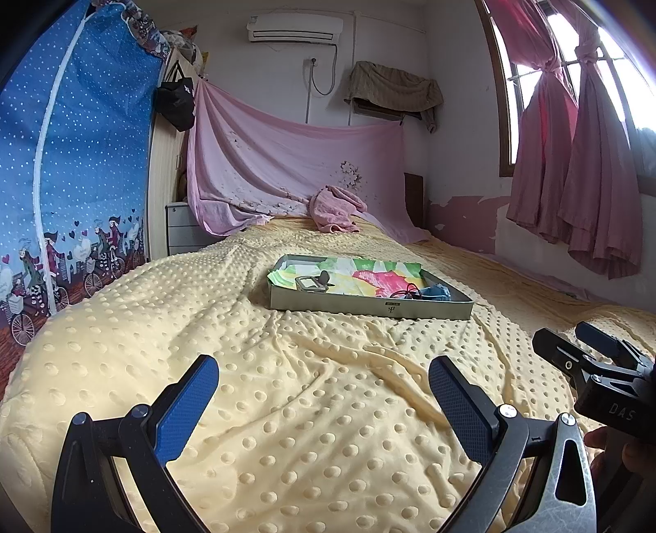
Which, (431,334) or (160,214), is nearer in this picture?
(431,334)

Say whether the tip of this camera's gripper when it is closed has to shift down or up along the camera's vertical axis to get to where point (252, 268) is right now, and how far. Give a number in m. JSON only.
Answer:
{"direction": "up", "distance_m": 0.071}

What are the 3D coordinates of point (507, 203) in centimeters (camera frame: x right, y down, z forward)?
(101.1, -45.8, 106.9)

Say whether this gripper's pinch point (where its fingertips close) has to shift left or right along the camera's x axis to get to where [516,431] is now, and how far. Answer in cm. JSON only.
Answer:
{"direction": "right", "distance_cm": 5.5}

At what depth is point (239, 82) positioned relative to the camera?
1.46 meters

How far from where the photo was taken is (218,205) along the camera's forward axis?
1.36 m

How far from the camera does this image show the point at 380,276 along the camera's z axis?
0.58 m

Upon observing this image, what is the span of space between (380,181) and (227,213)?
1.18m

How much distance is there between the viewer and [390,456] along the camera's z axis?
152 millimetres

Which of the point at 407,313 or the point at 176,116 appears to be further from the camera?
the point at 176,116

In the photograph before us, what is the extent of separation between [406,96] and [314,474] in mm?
2291

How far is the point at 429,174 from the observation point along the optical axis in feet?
6.07

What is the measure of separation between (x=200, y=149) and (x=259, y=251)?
128.5 centimetres

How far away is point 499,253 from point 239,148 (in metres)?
1.81

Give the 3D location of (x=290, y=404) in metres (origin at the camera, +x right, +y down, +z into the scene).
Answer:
(-0.029, 0.103, 0.201)

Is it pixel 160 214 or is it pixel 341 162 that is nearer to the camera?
pixel 160 214

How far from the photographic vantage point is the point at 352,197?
1.53 metres

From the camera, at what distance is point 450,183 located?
1.60 m

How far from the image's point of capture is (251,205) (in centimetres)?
141.8

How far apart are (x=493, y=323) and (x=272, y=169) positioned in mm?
1656

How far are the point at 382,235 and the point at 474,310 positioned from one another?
3.121 feet

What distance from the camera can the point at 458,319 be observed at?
386mm

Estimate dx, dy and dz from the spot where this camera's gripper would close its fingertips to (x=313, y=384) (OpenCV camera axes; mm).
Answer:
(-10, 60, 101)

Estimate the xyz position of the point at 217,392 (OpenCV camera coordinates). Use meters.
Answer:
(-0.092, 0.093, 0.192)

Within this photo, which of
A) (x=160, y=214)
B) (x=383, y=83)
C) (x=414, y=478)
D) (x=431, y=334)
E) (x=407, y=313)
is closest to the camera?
(x=414, y=478)

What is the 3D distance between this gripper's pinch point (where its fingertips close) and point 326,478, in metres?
0.10

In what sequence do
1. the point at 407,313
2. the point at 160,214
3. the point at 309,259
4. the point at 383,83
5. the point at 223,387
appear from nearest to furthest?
the point at 223,387, the point at 407,313, the point at 309,259, the point at 160,214, the point at 383,83
